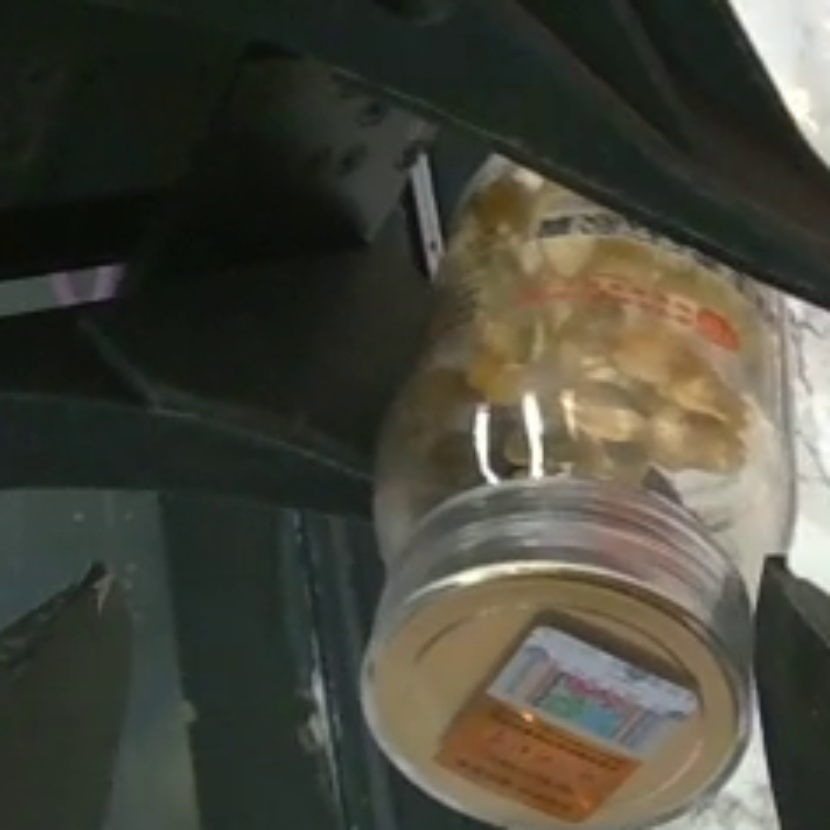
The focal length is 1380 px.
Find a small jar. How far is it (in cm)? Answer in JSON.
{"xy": [583, 453], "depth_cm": 14.1}
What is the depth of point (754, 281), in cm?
17.3
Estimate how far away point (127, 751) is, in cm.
48.7
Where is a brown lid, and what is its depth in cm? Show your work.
Location: (562, 702)
Edge pixels: (372, 702), (747, 702)
Span in the image = 747 - 372 = 375 px
Real span ≈ 3.8 cm
Depth = focal length · real span / span in the image = 1380 · 3.8 / 375 = 14.0 cm
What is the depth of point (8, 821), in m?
0.11
